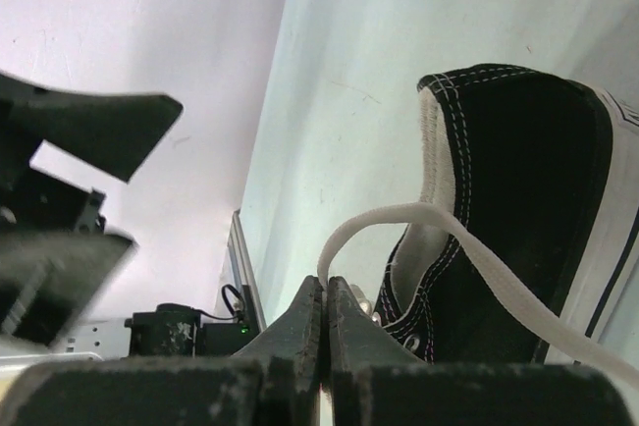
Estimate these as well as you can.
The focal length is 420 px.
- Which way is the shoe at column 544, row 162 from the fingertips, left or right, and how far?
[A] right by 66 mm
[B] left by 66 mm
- A
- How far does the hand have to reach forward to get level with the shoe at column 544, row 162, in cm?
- 1.6 cm
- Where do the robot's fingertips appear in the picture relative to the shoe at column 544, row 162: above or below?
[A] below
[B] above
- A
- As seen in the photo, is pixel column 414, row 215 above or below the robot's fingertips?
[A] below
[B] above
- B
